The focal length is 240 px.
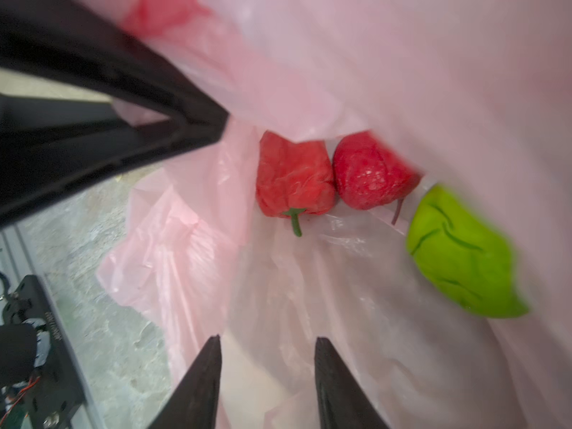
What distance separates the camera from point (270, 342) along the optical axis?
202 mm

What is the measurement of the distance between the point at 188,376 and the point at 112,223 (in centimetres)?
30.7

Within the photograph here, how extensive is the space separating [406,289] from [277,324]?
0.104 m

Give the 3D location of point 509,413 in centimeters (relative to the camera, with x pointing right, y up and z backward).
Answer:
(13.1, -10.9, -14.9)

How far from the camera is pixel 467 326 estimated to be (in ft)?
0.539

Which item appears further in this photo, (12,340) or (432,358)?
(12,340)

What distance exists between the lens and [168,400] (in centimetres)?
6.3

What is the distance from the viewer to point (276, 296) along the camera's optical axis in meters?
0.208

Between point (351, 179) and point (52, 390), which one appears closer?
point (351, 179)

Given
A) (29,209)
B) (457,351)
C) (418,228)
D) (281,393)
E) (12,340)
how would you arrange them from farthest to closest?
(12,340)
(281,393)
(457,351)
(418,228)
(29,209)

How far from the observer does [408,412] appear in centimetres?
16.2

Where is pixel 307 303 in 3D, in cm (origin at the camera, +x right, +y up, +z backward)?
(1.7, -6.8, -19.9)

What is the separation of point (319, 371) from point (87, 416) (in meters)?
0.313

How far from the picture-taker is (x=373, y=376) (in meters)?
0.173

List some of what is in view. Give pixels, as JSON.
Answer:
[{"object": "red fruit", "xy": [294, 181]}, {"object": "crumpled green fruit", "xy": [462, 256]}]

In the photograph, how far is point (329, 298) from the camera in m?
0.195

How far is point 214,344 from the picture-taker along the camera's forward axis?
86 millimetres

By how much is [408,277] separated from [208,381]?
156 mm
